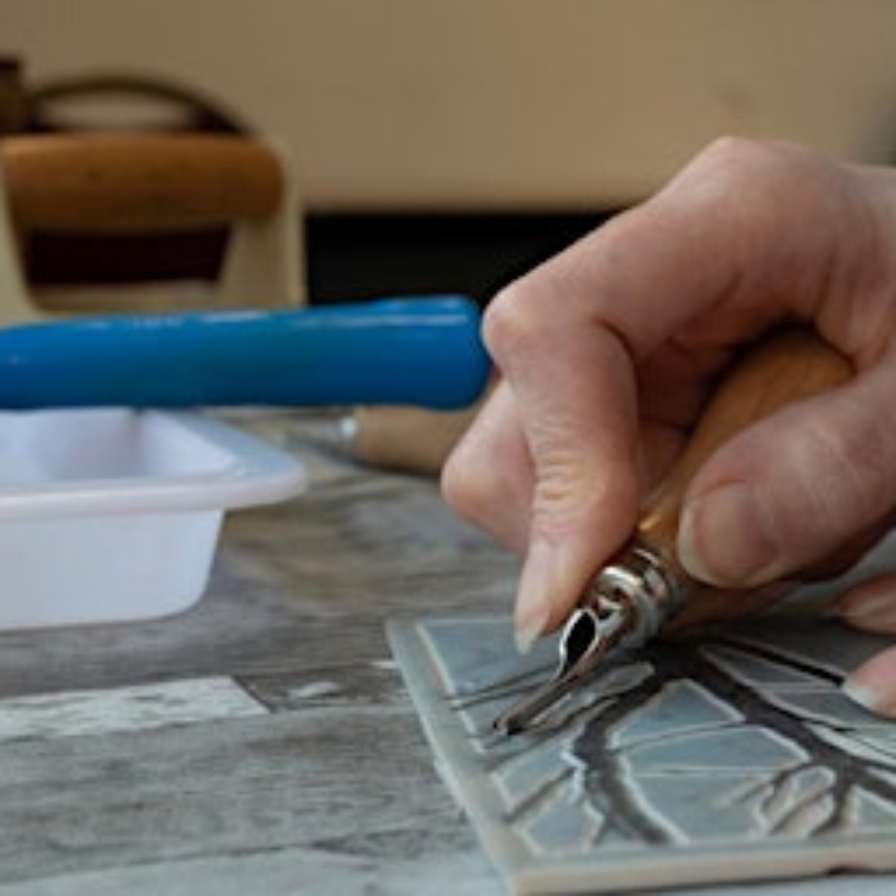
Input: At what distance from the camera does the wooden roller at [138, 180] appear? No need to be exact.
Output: 1.16m
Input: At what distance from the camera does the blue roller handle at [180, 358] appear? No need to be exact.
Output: 0.68m
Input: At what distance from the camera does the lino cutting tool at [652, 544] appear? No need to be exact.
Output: 0.59m
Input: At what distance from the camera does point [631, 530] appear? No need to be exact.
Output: 0.59m
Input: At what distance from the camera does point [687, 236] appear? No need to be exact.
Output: 0.60m
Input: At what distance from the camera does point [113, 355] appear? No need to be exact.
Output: 0.68m
